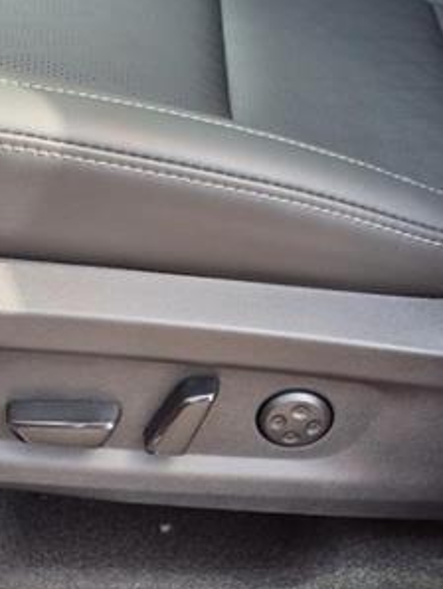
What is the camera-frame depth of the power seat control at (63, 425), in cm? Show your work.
Edge pixels: (6, 420), (118, 423)
Physical size across the view ≈ 6.8 cm
Size in the image = sqrt((118 - 6)^2 + (423 - 420)^2) = 112 px
Focal length ≈ 990 px
Distance = focal length * physical size / size in the image = 990 * 6.8 / 112 = 60.1 cm
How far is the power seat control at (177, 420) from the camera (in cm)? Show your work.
Edge pixels: (206, 373), (155, 455)
Physical size across the view ≈ 5.8 cm
Size in the image = sqrt((206 - 155)^2 + (455 - 373)^2) = 97 px
Distance = focal length * physical size / size in the image = 990 * 5.8 / 97 = 59.2 cm
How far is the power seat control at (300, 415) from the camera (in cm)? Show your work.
Edge pixels: (256, 418), (334, 418)
Physical size across the view ≈ 4.8 cm
Size in the image = 334 - 256 = 78 px
Distance = focal length * physical size / size in the image = 990 * 4.8 / 78 = 60.9 cm
